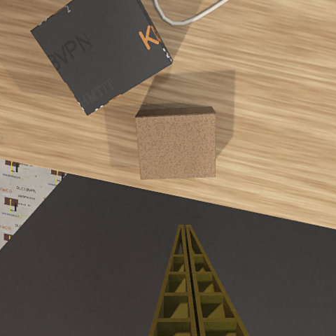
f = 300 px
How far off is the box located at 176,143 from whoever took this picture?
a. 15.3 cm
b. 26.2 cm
b.
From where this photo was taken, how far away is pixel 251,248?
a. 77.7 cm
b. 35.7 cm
a.
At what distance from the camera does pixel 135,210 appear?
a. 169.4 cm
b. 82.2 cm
b.
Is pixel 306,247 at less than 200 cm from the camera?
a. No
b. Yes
b.
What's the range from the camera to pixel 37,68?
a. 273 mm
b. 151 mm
a.
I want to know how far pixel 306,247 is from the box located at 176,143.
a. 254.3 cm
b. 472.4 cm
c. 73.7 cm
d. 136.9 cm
c.
